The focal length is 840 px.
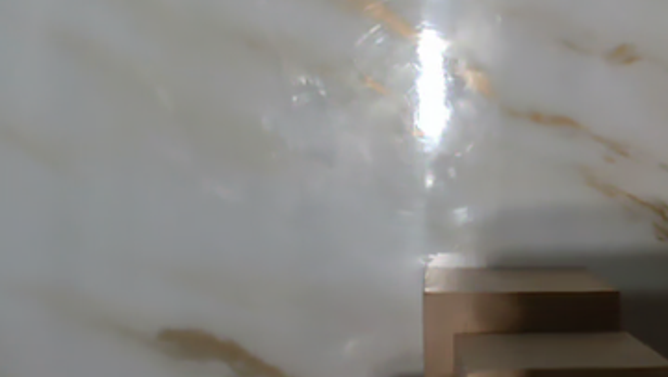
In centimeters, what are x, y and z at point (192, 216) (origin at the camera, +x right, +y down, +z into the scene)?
(-5.2, 1.0, 31.6)

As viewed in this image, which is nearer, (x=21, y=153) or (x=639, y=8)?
(x=639, y=8)

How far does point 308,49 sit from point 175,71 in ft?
0.16

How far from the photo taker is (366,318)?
0.31 m

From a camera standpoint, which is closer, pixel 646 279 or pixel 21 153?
pixel 646 279

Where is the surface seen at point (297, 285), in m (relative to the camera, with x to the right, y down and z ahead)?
(-0.013, 0.036, 0.311)

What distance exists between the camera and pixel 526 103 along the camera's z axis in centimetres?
29.8

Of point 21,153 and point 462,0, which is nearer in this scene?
point 462,0

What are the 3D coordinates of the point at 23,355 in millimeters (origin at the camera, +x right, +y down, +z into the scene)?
(-115, 62, 326)

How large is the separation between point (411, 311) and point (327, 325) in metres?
0.03

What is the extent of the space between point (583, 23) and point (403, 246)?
103 millimetres

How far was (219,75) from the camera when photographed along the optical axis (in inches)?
12.34

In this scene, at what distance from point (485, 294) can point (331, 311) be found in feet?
0.32

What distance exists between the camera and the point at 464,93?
0.30 metres

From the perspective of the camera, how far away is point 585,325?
0.22 meters

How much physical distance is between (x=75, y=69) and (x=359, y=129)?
10.6 centimetres

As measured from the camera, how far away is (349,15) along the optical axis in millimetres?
306

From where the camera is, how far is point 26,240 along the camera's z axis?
32.5cm

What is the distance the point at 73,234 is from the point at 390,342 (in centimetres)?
12.4

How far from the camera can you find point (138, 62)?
31.8 cm

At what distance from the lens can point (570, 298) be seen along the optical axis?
219 mm
